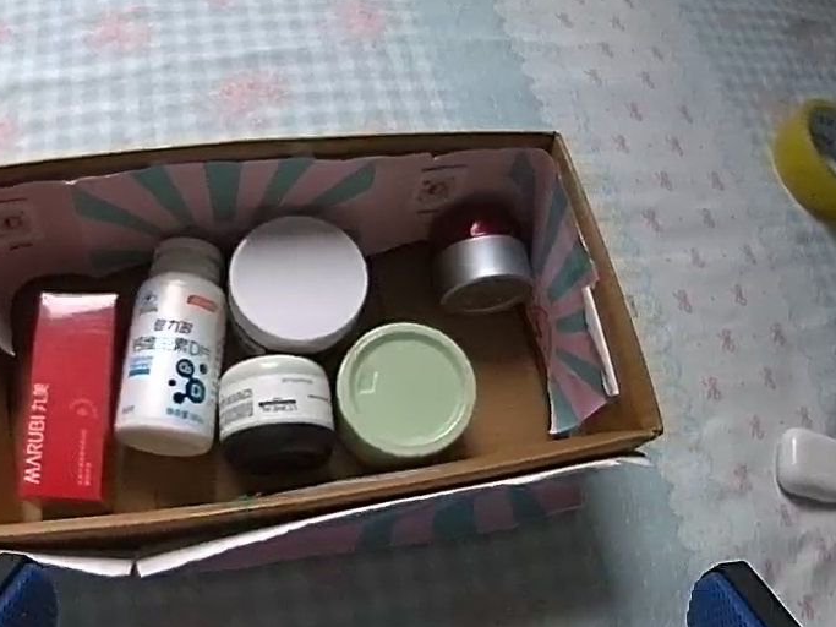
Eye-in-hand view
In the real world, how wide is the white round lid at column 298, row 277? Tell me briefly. About 6.8 cm, judging by the image.
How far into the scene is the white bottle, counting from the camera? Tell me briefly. It's about 33.7 cm away.
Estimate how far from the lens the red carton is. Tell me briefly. I'd estimate 34.4 cm.
